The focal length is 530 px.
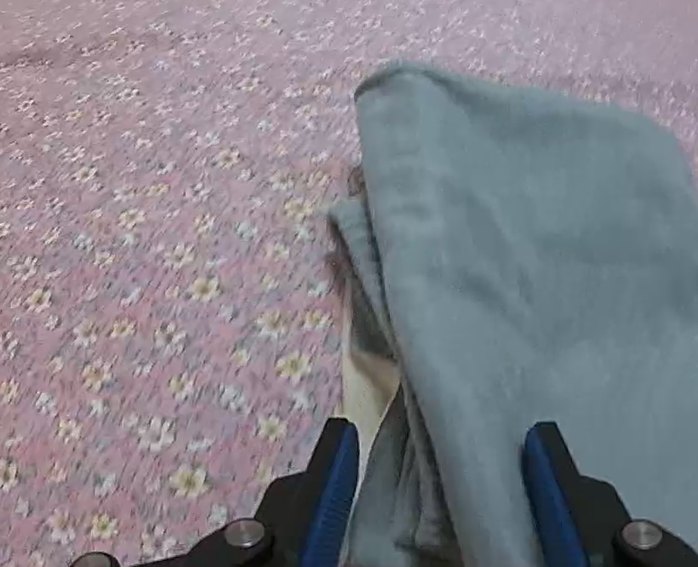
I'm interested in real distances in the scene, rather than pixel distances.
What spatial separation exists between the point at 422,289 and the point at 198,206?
0.106m

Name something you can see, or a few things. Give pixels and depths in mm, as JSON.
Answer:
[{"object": "folded grey pants", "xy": [544, 265], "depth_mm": 162}]

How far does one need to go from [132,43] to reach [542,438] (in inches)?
12.18

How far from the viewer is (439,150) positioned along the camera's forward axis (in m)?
0.166

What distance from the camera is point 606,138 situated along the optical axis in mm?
177

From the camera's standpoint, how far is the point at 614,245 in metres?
0.167

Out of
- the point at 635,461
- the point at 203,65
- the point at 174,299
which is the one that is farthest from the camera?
the point at 203,65

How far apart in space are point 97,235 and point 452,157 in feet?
0.458

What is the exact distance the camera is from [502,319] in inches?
5.94

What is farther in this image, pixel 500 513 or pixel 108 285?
pixel 108 285

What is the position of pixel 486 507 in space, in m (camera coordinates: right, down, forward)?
(0.029, 0.050, 0.106)

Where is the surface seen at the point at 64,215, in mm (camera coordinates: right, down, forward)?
(-123, -29, 199)

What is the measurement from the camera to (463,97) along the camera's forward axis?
0.578ft

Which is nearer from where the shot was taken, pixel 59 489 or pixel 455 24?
pixel 59 489

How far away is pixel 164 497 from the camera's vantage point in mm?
139

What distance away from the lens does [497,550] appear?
99mm

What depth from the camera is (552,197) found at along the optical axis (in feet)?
0.557

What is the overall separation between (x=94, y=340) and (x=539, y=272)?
15.3cm
